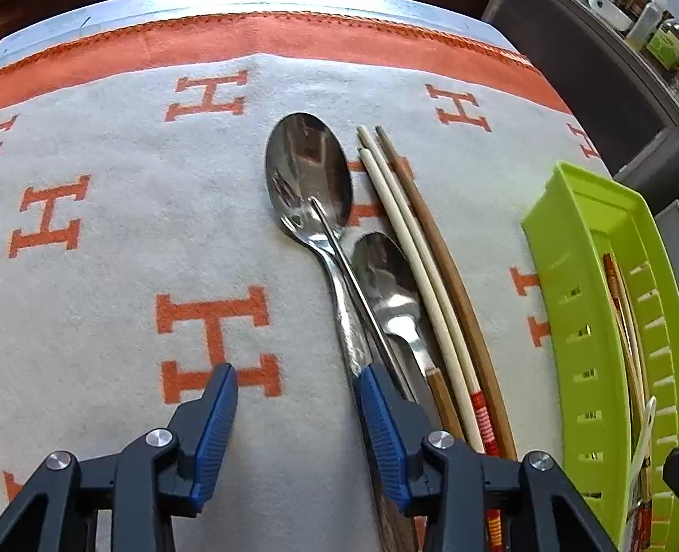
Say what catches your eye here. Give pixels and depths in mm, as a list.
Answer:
- small spoon [380, 271]: 144 mm
- tray [555, 265]: 162 mm
- large spoon [309, 175]: 148 mm
- thin metal chopstick [351, 276]: 141 mm

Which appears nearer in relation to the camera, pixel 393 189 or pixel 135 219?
pixel 135 219

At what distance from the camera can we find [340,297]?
0.140m

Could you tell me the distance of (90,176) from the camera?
0.464ft

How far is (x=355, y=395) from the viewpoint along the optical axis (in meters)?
0.129

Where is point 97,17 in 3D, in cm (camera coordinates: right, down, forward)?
(-23.3, -27.2, 21.5)

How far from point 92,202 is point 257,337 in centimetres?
10.7

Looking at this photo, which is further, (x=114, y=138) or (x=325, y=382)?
(x=114, y=138)

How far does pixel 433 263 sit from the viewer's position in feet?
0.508

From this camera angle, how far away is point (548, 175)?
0.726 ft

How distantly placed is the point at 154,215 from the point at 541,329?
0.202 m

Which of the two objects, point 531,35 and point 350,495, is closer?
point 350,495

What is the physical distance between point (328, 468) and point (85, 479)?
3.40 inches

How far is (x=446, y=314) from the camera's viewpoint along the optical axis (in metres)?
0.146

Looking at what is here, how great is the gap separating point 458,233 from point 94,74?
0.265m

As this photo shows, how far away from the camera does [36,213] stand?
0.415 ft

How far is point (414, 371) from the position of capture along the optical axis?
0.431 feet

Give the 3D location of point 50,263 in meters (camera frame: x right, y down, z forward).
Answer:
(-0.132, -0.007, 0.120)
